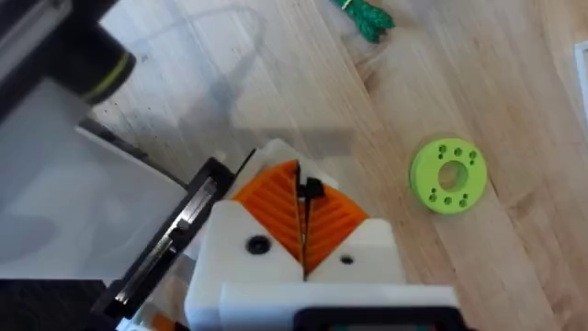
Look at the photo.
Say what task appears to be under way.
The gripper may be about to pick something up, but its exact task isn't clear.

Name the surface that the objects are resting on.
They are on a light-coloured wooden surface.

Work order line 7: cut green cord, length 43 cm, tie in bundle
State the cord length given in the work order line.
43 cm

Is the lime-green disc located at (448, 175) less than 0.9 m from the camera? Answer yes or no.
Yes.

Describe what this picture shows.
A white gripper with orange ribbed fingers is seen over a wooden surface, with a lime-green ring-shaped disc with small holes to its right and a bundle of green cord near the top.

